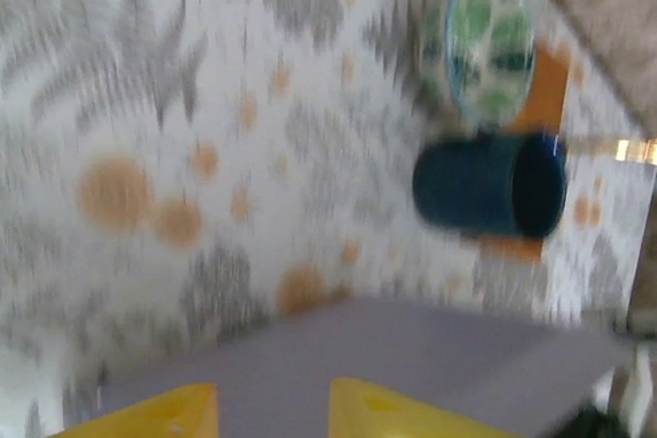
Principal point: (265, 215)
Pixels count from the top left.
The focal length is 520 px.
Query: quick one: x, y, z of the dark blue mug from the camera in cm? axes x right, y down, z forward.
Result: (15.9, -2.2, 36.8)
